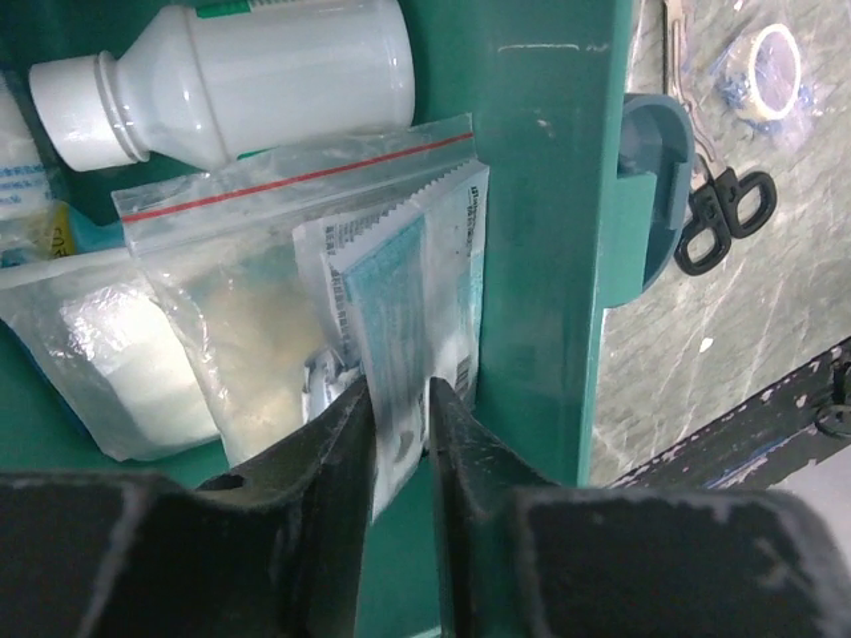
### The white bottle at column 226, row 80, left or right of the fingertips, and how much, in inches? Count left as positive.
+2.1

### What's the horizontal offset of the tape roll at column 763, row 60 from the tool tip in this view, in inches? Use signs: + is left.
-5.5

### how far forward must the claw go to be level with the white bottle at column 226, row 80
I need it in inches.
2.1

